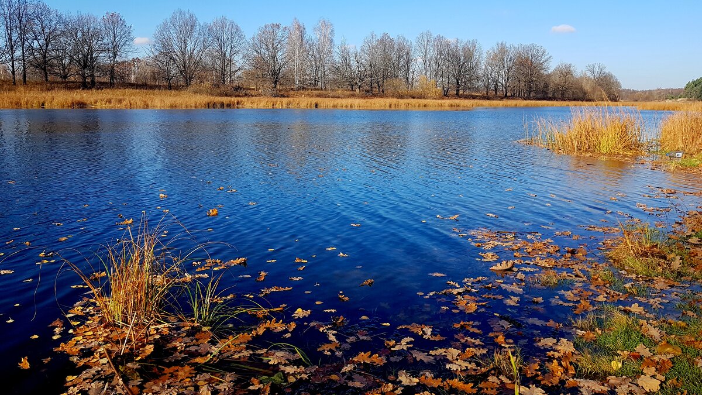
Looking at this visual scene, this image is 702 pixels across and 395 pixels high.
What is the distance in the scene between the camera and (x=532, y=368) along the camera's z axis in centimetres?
443

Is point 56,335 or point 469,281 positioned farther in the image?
point 469,281

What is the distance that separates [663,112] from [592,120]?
27.4 metres

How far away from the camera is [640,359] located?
14.3 feet

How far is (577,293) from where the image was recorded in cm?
622

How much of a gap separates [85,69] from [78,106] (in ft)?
110

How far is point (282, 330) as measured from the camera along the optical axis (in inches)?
208

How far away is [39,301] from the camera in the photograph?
6008 millimetres

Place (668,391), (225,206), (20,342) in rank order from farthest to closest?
(225,206) → (20,342) → (668,391)

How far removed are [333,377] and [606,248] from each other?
6263 millimetres

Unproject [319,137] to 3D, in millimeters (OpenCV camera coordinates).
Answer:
(-1984, -3820, 27000)

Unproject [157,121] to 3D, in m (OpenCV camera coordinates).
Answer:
(-15.69, -6.15, 34.47)

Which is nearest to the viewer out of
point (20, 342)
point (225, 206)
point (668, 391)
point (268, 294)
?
point (668, 391)

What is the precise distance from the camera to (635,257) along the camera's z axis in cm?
716

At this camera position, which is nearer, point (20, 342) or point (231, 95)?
point (20, 342)

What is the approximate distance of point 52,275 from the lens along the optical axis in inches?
268

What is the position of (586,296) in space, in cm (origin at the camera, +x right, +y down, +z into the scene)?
(337, 142, 610)

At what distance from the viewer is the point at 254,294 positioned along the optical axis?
248 inches

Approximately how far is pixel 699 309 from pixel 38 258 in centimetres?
1007

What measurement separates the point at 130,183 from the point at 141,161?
425 cm

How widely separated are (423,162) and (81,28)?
3201 inches

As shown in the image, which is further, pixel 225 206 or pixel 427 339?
pixel 225 206

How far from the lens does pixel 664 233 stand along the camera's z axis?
339 inches
